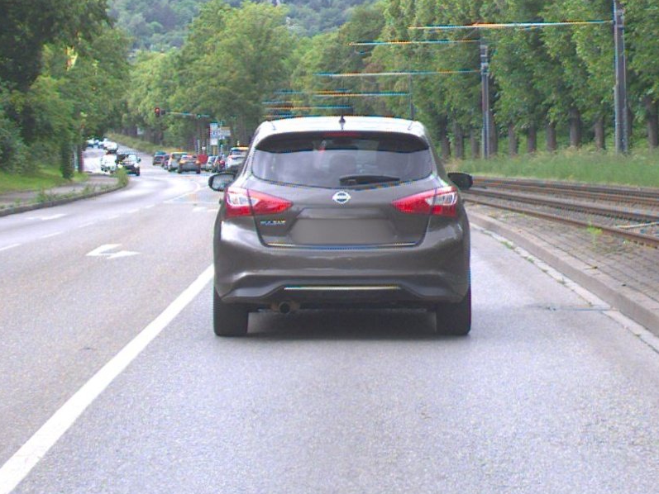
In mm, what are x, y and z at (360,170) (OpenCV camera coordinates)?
(203, -506, 18844)

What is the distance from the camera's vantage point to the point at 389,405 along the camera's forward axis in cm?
1462

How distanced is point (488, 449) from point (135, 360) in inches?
198

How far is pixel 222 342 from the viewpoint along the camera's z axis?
19.0 meters

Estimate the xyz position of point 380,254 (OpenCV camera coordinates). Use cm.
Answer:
(33, 5, 1834)

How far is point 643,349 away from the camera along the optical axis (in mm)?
18156

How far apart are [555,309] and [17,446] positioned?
10.4m

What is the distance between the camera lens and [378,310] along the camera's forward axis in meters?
19.3

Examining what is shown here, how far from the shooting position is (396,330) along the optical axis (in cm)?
1993

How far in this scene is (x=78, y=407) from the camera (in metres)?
14.4

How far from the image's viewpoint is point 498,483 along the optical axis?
454 inches

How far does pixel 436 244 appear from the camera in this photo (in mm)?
18462

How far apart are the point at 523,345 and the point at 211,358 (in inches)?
94.6

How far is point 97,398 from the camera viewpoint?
15.0 meters

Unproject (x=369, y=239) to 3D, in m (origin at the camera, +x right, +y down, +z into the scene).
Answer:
(0.26, -0.04, 18.48)

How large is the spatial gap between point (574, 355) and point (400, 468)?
6067 mm

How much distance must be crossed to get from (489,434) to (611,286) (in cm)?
1201
